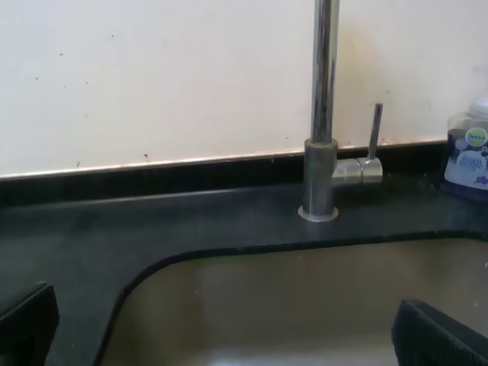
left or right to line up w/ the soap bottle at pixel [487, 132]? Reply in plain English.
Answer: The side of the gripper that the soap bottle at pixel [487, 132] is on is the right.
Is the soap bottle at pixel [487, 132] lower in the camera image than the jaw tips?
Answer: No.
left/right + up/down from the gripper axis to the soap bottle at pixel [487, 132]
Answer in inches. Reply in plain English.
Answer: The in-plane displacement from the gripper axis to the soap bottle at pixel [487, 132] amounts to 11.6 inches right and 2.2 inches down.
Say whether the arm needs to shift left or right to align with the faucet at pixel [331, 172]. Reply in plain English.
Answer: Compared with the jaws, the faucet at pixel [331, 172] is off to the right.
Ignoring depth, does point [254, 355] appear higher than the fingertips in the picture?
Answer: No.
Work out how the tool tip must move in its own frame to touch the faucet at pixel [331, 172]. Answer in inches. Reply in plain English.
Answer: In the end effector's own frame, reaching the faucet at pixel [331, 172] takes a move of 4.4 inches right, 3.7 inches down and 11.1 inches forward.
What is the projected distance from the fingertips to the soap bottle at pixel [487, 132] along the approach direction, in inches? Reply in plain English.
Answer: For the fingertips to be even with the soap bottle at pixel [487, 132], the arm must advance 12.3 inches.
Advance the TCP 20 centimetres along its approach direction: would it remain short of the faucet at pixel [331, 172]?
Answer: Yes.
